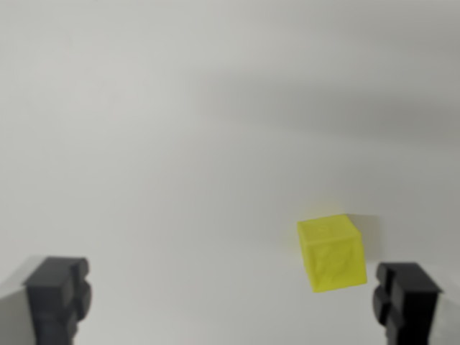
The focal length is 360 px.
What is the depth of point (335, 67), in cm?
35.8
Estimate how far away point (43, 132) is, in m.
0.377
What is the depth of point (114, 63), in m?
0.359
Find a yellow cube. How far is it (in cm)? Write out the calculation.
Location: (331, 242)
Edge pixels: (326, 217), (339, 287)
Size in pixels = √((339 - 326)² + (287 - 217)²) = 71 px
True size ≈ 7.2 cm
Distance = focal length × true size / size in pixels = 360 × 7.2 / 71 = 36.5 cm
